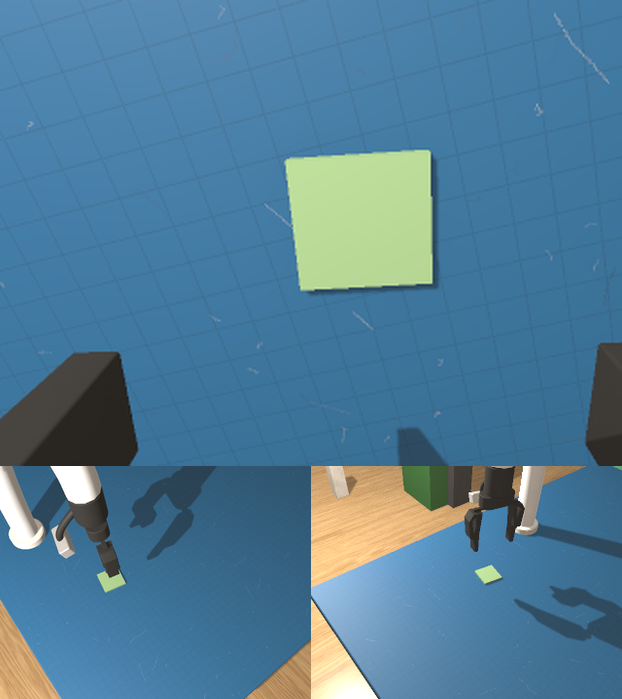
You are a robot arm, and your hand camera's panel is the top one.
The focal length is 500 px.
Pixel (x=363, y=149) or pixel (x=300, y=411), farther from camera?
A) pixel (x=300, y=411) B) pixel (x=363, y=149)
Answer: A) pixel (x=300, y=411)
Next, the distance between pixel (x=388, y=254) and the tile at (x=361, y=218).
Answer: 0.7 inches
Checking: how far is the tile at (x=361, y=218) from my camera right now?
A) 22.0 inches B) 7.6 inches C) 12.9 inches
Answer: B) 7.6 inches
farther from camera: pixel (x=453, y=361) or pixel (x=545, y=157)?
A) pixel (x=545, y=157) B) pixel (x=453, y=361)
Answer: B) pixel (x=453, y=361)
